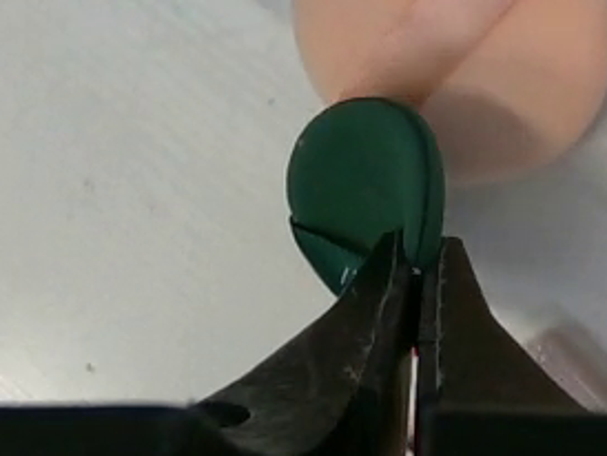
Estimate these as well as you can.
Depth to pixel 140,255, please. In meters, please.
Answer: 0.228 m
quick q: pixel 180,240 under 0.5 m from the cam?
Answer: yes
